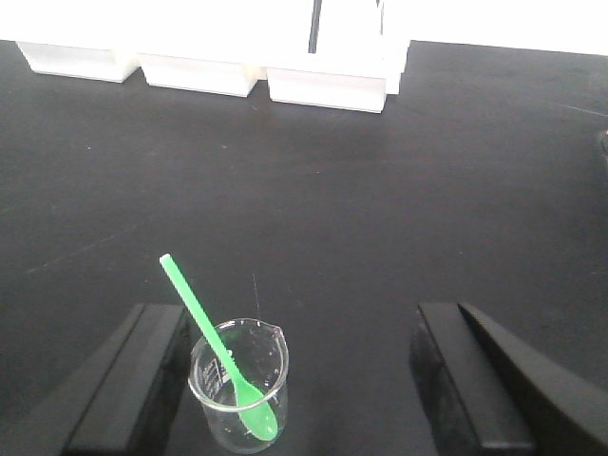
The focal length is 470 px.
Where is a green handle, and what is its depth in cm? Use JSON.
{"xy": [167, 263], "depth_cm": 23.0}
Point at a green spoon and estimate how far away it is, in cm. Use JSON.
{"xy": [258, 418], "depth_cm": 23.2}
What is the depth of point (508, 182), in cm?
43.9
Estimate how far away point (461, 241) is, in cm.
38.2
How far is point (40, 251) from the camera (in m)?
0.37
